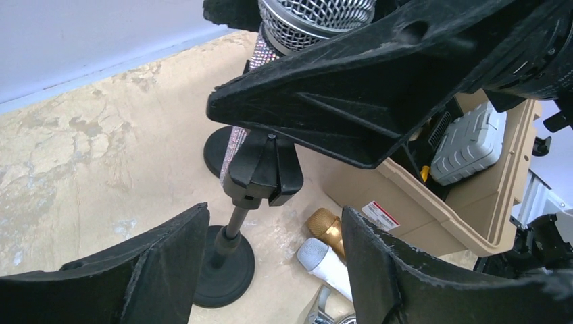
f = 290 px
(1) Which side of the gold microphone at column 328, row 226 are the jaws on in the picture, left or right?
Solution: Left
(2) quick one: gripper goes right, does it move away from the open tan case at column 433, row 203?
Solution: Nope
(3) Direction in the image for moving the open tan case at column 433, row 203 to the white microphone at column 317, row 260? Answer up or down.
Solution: Down
